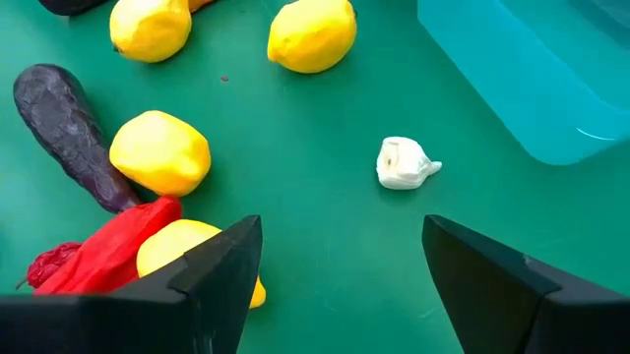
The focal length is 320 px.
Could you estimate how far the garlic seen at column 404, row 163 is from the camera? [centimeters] 20.3 cm
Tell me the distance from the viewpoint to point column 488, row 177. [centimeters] 21.8 cm
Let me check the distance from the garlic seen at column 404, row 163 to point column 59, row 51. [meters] 0.352 m
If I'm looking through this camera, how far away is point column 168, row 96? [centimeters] 27.8 cm
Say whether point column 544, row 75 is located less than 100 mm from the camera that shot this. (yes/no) No
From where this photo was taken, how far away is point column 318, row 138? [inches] 9.6 in
